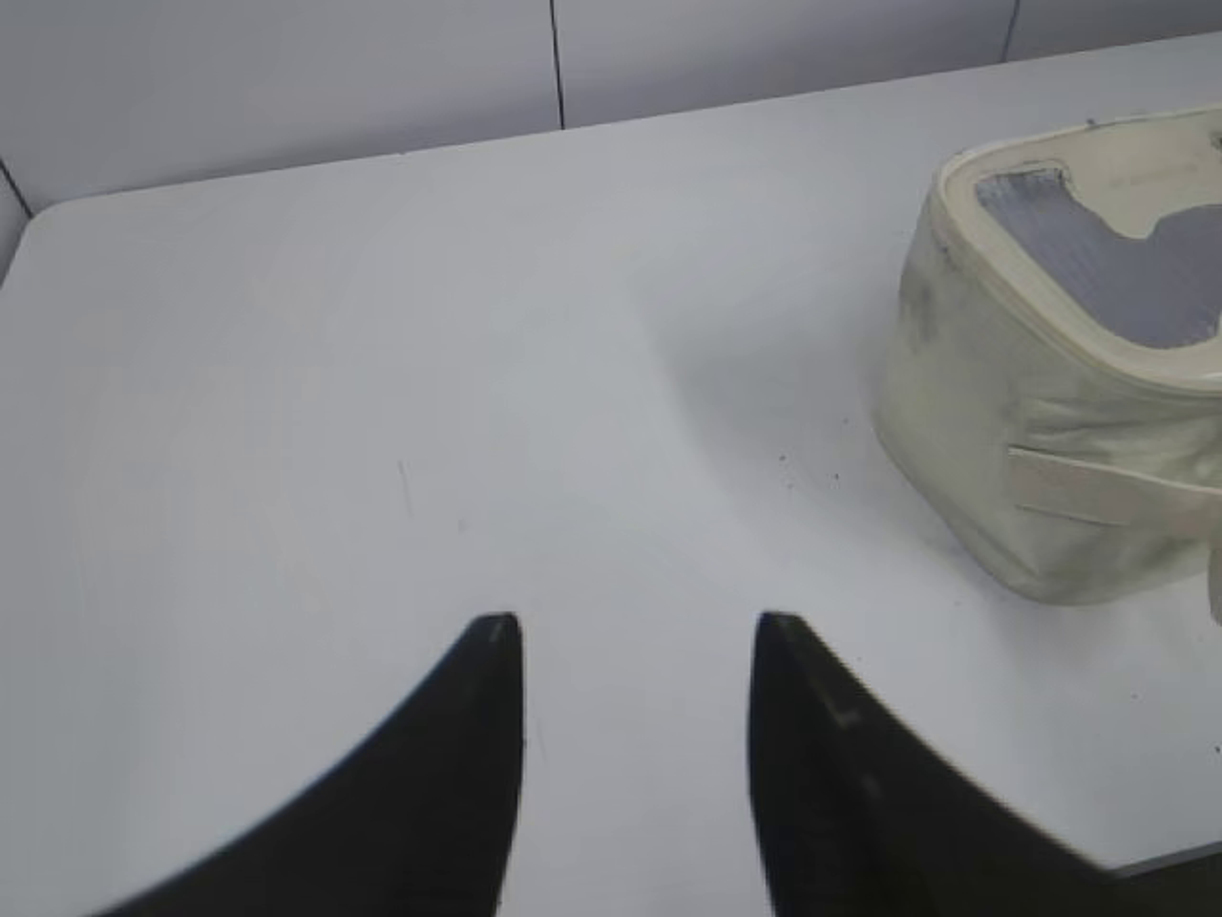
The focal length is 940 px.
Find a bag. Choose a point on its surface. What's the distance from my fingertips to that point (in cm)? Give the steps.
Where the fingertips would meet: pixel (632, 704), depth ≈ 12.0 cm
Bag: pixel (1051, 405), depth ≈ 34.4 cm
Ahead = object depth − fingertip depth = 34.4 − 12.0 = 22.4 cm
Right of the fingertips ≈ 15.8 cm
Down from the fingertips ≈ -4.3 cm
Straight-line distance = √(ahead² + right² + down²) = √(22.4² + 15.8² + (-4.3)²) = 27.7 cm
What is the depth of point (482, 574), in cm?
43.4
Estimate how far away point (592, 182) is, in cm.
66.5
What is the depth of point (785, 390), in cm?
50.8
